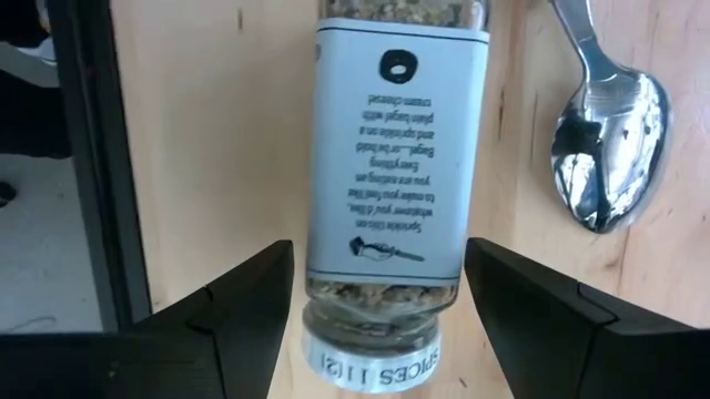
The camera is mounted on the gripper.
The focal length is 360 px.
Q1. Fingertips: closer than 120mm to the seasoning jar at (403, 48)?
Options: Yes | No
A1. Yes

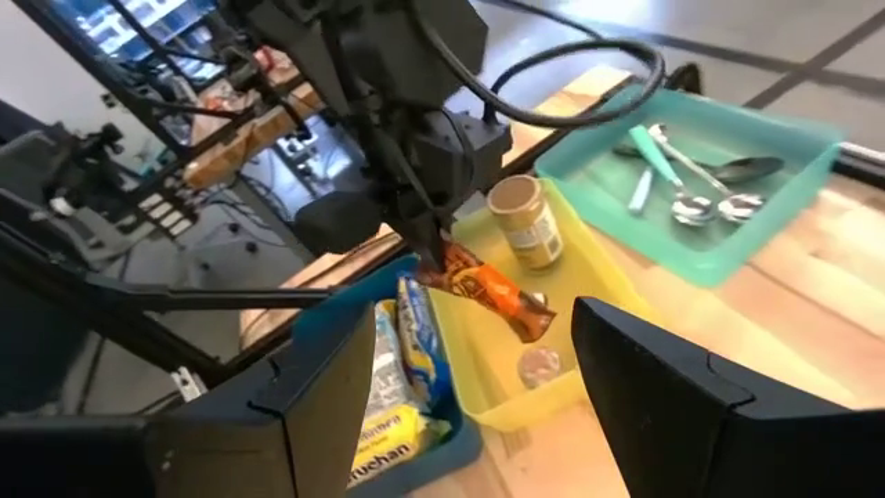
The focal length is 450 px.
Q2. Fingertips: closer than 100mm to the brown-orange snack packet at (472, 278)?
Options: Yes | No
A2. No

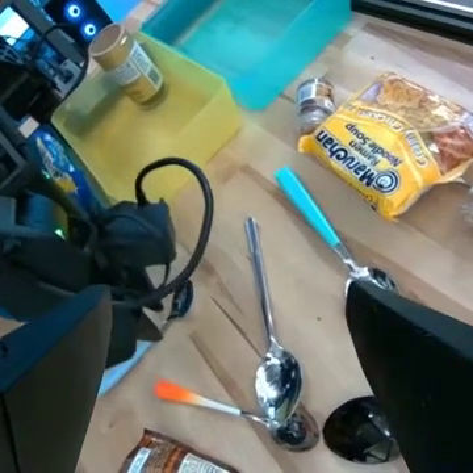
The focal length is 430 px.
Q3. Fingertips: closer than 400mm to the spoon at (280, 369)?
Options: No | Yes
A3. Yes

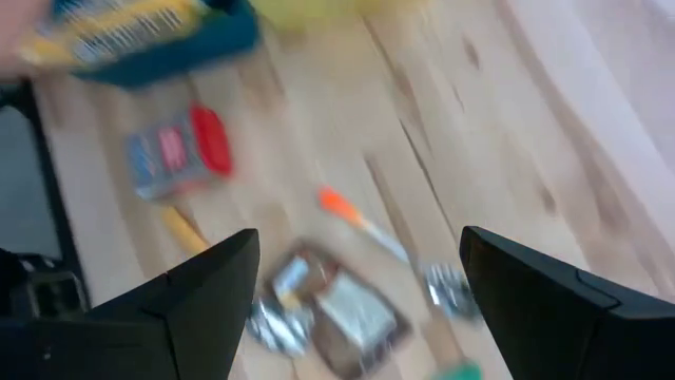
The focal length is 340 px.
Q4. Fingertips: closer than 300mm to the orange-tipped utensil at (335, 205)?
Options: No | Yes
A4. Yes

